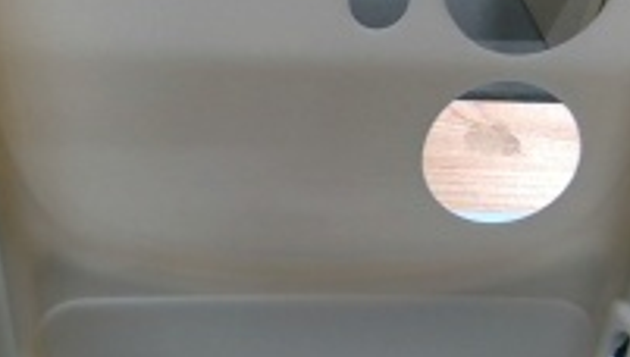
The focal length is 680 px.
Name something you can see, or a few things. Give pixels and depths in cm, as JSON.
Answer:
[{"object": "case", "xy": [336, 176], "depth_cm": 7.6}]

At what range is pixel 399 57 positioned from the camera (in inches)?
2.74

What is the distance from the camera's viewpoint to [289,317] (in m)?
0.085

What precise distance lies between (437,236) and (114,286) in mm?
39

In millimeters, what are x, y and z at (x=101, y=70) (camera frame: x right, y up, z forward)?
(-23, 11, 70)

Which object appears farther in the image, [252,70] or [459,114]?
[459,114]

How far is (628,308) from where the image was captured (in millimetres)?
86

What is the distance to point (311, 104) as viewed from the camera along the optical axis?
7.2 cm

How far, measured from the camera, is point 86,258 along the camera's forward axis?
8.0 centimetres

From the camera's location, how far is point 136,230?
3.09 inches

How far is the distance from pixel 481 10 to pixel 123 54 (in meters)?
1.684

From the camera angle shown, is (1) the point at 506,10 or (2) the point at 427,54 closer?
(2) the point at 427,54

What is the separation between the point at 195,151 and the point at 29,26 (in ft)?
0.072

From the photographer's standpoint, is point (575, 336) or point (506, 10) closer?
point (575, 336)

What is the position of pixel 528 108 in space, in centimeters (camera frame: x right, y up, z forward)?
(10.1, 3.4, 33.7)

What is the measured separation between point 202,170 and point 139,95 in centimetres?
1.1

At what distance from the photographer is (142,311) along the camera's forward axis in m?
0.084

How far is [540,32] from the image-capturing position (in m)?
1.598
